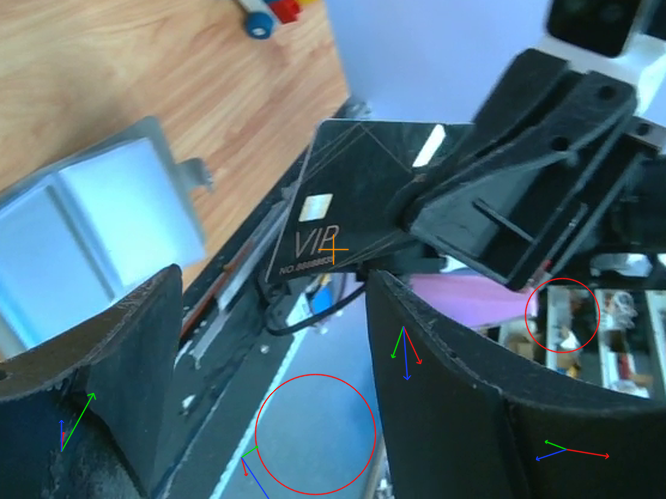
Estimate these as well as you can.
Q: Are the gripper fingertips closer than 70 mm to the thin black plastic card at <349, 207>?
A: yes
